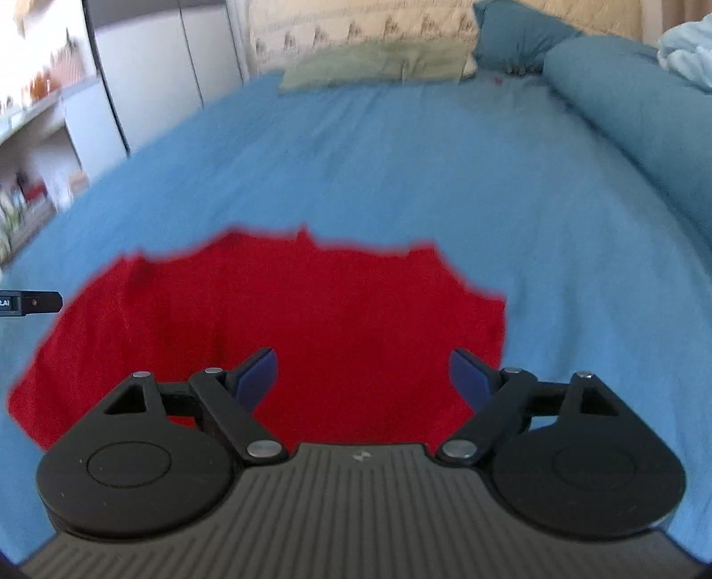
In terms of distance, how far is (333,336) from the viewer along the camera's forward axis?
0.751 feet

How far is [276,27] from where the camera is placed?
1123 millimetres

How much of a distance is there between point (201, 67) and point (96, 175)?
0.748m

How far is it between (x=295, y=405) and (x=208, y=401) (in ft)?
0.414

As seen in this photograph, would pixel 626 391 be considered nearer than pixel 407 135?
Yes

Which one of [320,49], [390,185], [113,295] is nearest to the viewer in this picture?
[113,295]

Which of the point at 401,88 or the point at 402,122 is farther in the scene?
the point at 401,88

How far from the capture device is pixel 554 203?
1.076ft

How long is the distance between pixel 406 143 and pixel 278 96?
0.679 m

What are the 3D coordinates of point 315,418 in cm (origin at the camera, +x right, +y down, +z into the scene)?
(-2.7, 8.0, 18.4)

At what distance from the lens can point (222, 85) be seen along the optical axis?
129.6 cm

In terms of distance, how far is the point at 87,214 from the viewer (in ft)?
1.605

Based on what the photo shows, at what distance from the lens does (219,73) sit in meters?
1.258

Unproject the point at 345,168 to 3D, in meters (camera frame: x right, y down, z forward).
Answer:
(-0.023, -0.164, 0.451)

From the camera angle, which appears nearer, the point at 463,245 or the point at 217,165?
the point at 463,245

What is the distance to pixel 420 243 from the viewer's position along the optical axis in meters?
0.301

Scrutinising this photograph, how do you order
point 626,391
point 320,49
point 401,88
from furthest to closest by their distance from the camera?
1. point 320,49
2. point 401,88
3. point 626,391

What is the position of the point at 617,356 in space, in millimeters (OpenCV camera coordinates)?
(183, 52, 179)

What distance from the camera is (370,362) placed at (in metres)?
0.209

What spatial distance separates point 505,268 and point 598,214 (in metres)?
0.165

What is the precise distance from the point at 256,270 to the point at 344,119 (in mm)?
499

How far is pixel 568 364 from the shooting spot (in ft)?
0.610

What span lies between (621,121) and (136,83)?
4.620 feet
